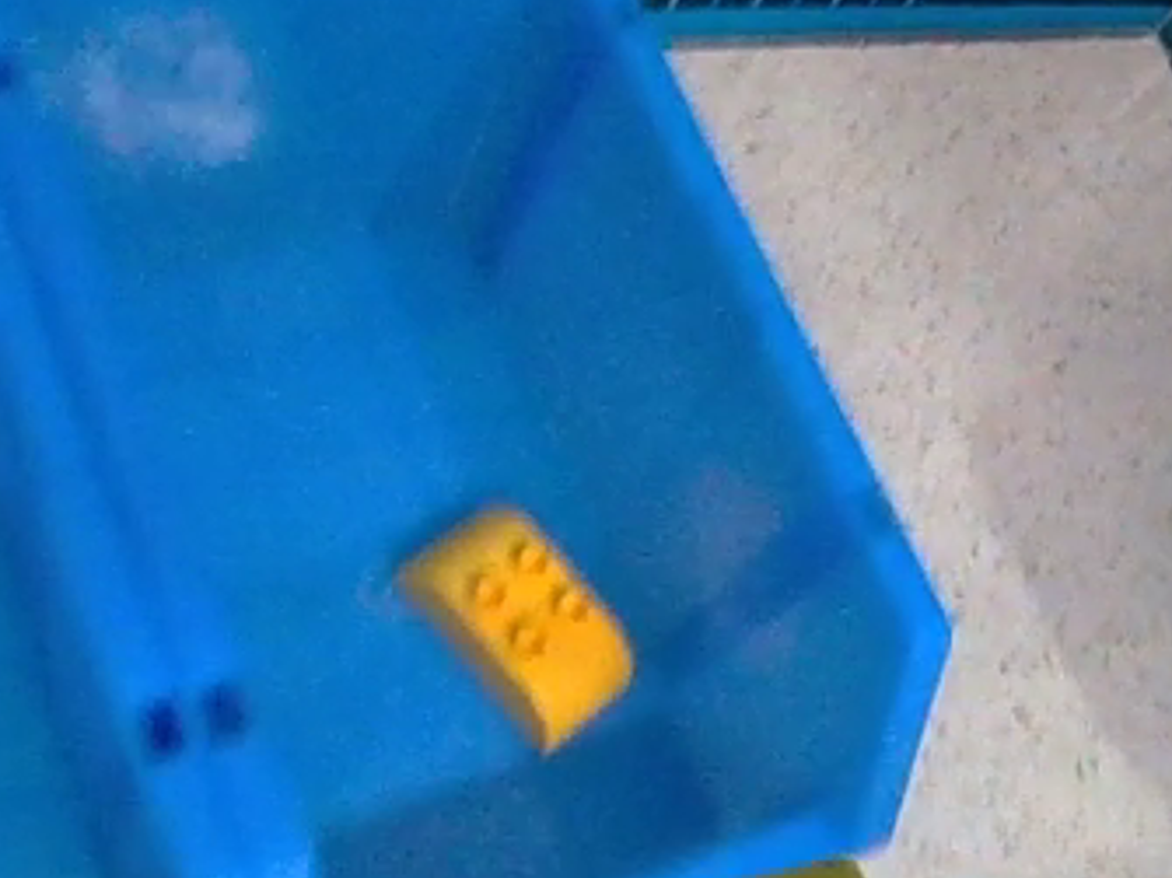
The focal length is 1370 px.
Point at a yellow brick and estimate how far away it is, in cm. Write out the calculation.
Pixel: (502, 592)
Opposite edges: (451, 532), (598, 710)
Size in pixels = √((598 - 451)² + (710 - 532)²) = 231 px
Real size ≈ 6.1 cm
Depth = focal length × real size / size in pixels = 1370 × 6.1 / 231 = 36.2 cm
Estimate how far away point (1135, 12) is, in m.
0.595
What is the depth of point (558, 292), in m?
0.373
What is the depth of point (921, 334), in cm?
46.9
